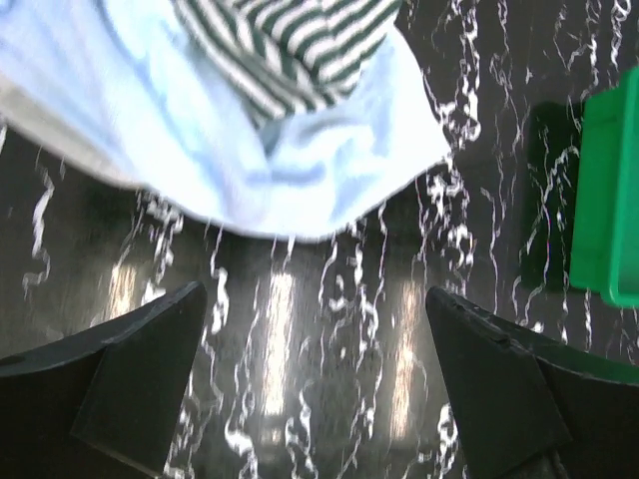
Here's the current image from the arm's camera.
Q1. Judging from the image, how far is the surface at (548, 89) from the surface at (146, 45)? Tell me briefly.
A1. Best guess: 42 centimetres.

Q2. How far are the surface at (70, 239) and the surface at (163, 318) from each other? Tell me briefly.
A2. Roughly 25 centimetres in a straight line.

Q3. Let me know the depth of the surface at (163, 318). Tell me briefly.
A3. 11 centimetres.

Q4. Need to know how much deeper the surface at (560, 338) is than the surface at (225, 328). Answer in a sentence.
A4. That's about 11 centimetres.

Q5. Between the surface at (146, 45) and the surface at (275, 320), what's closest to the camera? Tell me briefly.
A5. Closer: the surface at (146, 45)

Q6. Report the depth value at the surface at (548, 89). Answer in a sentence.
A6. It's 44 centimetres away.

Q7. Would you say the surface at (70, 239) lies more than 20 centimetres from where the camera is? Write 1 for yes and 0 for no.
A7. 1

